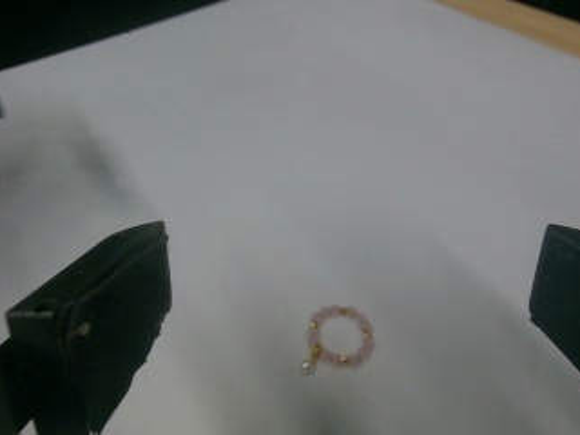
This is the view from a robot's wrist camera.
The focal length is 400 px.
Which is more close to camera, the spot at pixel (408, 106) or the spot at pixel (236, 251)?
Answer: Pretty sure it's the spot at pixel (236, 251).
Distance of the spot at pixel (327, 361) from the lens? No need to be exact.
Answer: About 16 cm from the camera.
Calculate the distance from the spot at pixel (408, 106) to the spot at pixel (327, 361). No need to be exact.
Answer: approx 18 cm
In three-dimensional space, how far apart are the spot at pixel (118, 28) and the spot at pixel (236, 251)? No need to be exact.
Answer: The distance is about 33 cm.
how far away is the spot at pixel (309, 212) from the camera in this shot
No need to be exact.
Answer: 21 cm or so.
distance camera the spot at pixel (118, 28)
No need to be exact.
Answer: 40 cm or so.
